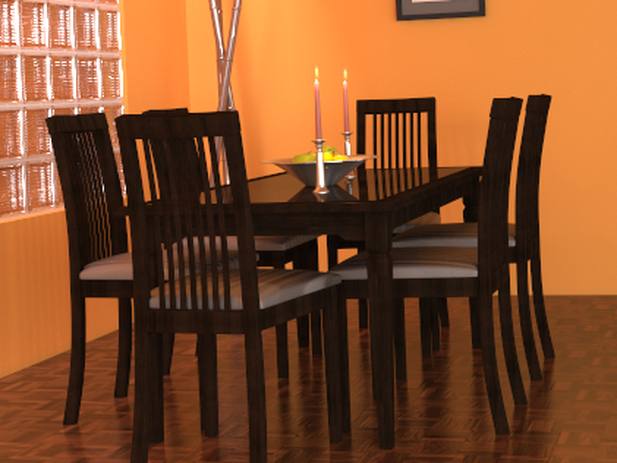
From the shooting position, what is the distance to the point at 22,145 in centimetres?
424

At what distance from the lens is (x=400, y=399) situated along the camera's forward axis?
11.6 ft

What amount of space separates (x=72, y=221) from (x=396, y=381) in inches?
40.2

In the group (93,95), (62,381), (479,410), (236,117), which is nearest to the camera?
(236,117)

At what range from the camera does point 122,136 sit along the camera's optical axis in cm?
281

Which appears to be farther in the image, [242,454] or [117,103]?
[117,103]

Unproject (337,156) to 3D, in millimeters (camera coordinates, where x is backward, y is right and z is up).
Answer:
(-3538, 80, 205)

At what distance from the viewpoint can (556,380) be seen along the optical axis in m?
3.65

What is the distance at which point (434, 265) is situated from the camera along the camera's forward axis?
3.13m

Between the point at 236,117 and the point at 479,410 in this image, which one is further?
the point at 479,410

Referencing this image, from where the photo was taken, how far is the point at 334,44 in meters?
5.25

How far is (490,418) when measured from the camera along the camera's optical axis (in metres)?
3.28

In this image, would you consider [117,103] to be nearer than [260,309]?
No

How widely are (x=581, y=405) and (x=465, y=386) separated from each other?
0.39 metres

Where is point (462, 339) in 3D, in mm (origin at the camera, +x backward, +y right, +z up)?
(-4311, 508, -354)

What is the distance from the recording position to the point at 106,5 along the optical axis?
4802 mm

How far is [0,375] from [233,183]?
1661 mm

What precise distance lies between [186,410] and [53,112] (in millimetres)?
1343

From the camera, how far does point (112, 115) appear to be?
4.85 meters

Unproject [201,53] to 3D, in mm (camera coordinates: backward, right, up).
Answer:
(-5435, -446, 744)

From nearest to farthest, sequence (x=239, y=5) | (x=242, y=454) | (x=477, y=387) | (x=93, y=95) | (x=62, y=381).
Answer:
(x=242, y=454)
(x=477, y=387)
(x=62, y=381)
(x=93, y=95)
(x=239, y=5)

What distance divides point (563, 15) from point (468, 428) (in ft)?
7.46

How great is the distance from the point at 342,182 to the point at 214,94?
188cm
